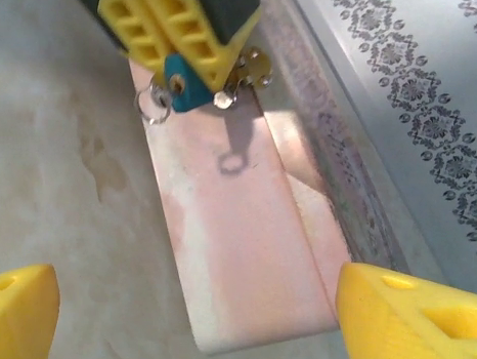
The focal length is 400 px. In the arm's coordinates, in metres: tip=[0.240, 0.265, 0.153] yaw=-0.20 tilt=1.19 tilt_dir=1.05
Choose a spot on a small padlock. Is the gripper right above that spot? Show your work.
Small padlock: pixel (183, 87)
Spot straight below the gripper: (4, 355)
Offset right in the image ≈ 0.015 m
Offset up in the image ≈ 0.090 m
Image right, in the arm's axes = (cos(yaw), sin(yaw)) = (cos(-0.20), sin(-0.20)) = (0.980, -0.199)
Image up, in the arm's axes = (-sin(yaw), cos(yaw)) = (0.199, 0.980)
Move = offset right · image right + offset up · image up = 0.015 · (0.980, -0.199) + 0.090 · (0.199, 0.980) = (0.033, 0.085) m
Target = tip + move = (0.240, 0.265) + (0.033, 0.085) = (0.273, 0.350) m
Distance to move = √(0.033² + 0.085²) = 0.091 m
Lined up (within 0.02 m)? 0.091 ≥ 0.02, so no
